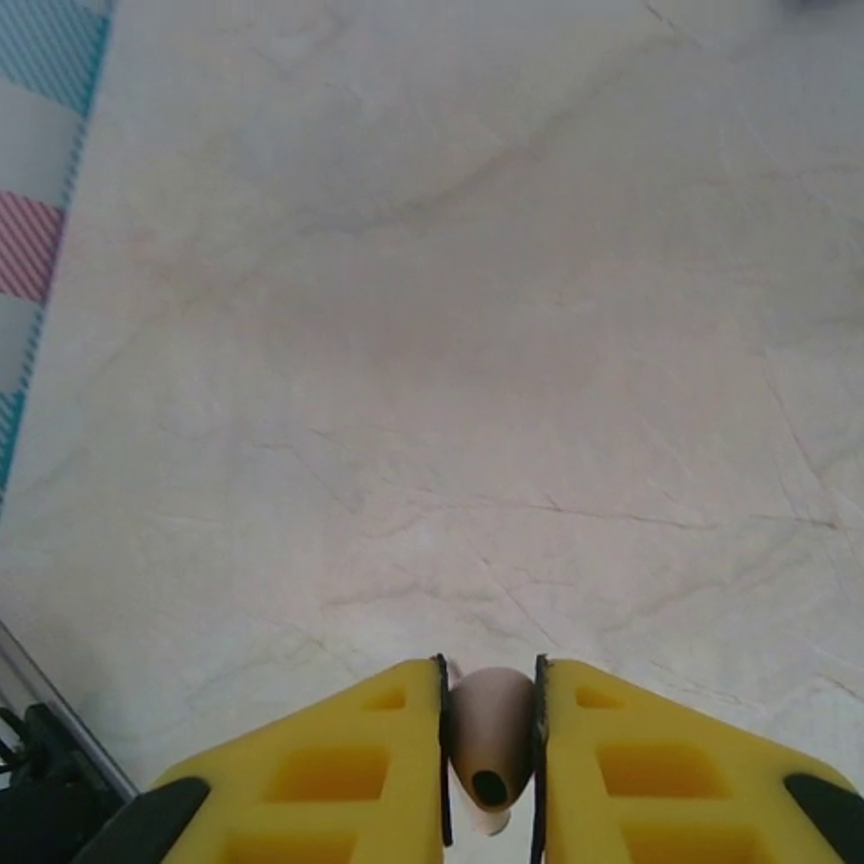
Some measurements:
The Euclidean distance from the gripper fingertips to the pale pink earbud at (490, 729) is 7 mm.
